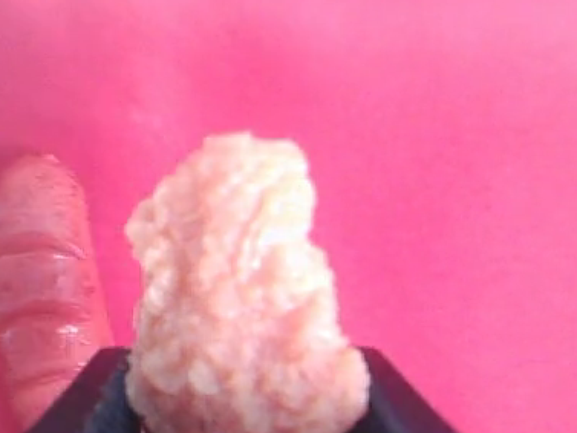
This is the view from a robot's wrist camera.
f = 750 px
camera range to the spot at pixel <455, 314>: 7.0 inches
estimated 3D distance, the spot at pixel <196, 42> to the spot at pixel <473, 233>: 3.1 inches
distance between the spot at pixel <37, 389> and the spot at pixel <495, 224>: 4.4 inches
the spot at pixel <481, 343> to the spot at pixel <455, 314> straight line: 0.3 inches
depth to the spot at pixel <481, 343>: 7.0 inches
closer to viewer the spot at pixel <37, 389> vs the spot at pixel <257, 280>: the spot at pixel <257, 280>
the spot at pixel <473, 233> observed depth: 6.9 inches
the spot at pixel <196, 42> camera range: 7.0 inches
